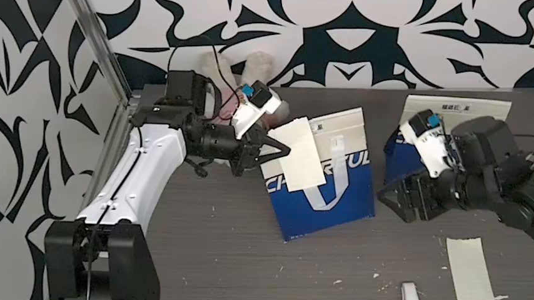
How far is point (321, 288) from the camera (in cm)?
90.9
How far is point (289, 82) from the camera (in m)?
1.247
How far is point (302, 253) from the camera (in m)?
0.948
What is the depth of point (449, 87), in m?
1.262
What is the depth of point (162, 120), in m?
0.633
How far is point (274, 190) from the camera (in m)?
0.850
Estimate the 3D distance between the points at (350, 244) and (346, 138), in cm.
24.1
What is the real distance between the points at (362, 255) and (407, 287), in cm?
11.2
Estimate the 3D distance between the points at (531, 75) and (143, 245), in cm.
107.7
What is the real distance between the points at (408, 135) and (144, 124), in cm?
36.4
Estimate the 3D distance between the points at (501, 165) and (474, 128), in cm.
5.4
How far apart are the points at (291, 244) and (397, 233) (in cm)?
21.8
